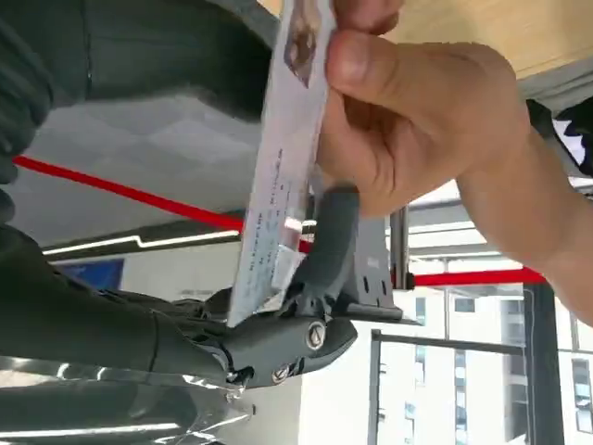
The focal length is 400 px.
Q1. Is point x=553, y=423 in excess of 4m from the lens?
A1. No.

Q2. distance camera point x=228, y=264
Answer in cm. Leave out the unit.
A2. 423.0

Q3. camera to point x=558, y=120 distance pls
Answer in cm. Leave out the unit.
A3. 79.0

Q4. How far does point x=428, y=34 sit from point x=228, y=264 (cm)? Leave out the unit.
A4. 395.2

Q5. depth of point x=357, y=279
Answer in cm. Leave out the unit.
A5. 121.5

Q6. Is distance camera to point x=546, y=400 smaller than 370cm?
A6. Yes.

